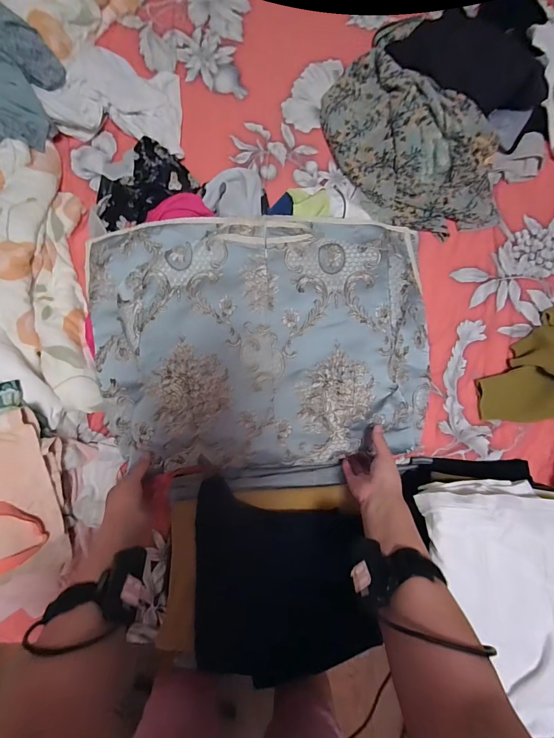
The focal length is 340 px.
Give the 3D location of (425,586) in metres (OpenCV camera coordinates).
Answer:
(0.159, 0.232, 0.364)

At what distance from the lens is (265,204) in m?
0.695

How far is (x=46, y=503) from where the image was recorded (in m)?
0.520

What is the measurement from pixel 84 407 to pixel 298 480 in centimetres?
39.8

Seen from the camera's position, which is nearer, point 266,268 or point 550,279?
point 266,268

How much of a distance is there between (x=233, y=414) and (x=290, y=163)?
535 mm

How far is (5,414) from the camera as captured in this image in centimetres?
49.5

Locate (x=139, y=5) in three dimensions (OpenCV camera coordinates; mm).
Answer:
(-292, -772, 724)

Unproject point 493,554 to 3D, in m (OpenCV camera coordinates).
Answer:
(0.315, 0.269, 0.496)

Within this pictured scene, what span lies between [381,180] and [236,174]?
297mm

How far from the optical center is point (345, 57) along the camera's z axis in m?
0.740

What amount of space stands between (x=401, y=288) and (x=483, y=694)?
509 mm

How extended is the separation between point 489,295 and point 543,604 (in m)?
0.524

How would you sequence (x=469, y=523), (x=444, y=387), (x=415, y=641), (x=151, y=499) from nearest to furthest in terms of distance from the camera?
(x=415, y=641) → (x=469, y=523) → (x=151, y=499) → (x=444, y=387)

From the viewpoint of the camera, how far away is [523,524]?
0.497 m

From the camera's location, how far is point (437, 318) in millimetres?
672

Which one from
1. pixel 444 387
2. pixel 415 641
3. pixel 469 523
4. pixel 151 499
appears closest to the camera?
pixel 415 641

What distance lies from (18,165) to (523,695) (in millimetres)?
1154

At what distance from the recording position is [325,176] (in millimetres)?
717

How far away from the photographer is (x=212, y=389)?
1.847 feet

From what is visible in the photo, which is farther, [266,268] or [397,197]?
[397,197]

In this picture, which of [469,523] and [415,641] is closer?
[415,641]

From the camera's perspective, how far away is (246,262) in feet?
1.993
